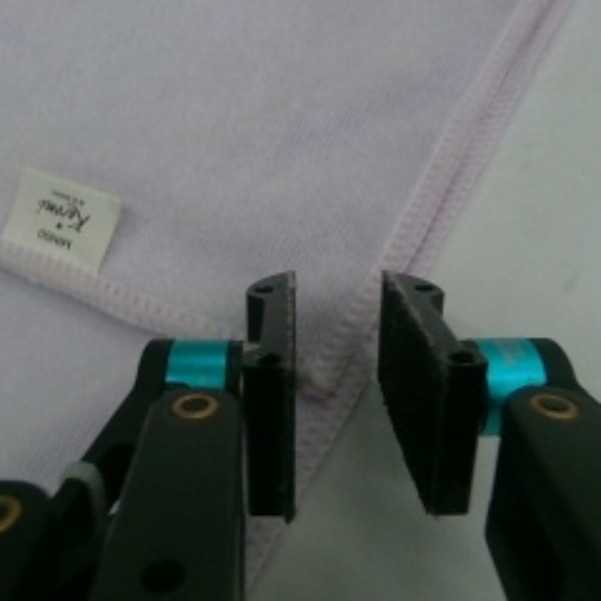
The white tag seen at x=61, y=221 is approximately 1.9 cm in width.
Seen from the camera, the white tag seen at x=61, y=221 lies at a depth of 12.5 cm.
